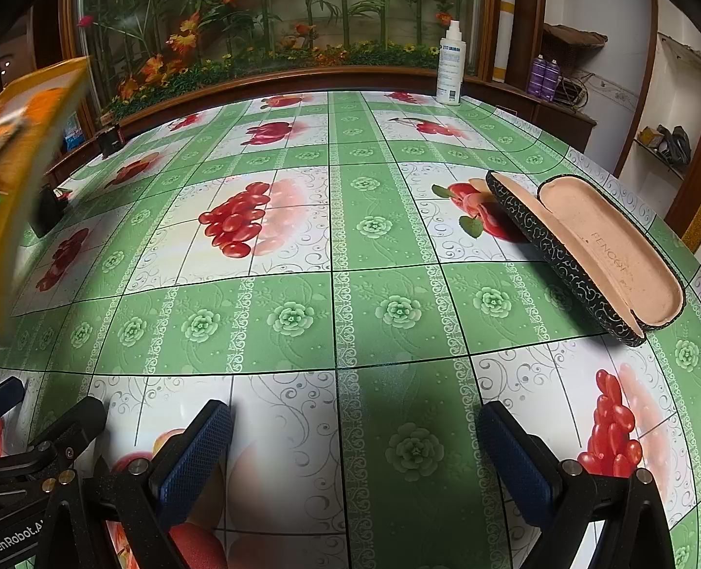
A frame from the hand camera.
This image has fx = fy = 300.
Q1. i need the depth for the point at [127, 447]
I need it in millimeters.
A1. about 94 millimeters

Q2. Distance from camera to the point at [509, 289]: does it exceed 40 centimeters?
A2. no

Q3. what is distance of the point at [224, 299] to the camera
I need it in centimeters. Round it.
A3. about 15 centimeters

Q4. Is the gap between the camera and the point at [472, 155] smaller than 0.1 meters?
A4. no

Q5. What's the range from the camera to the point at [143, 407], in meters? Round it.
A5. about 0.11 meters

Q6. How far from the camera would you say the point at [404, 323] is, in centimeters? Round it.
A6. about 14 centimeters

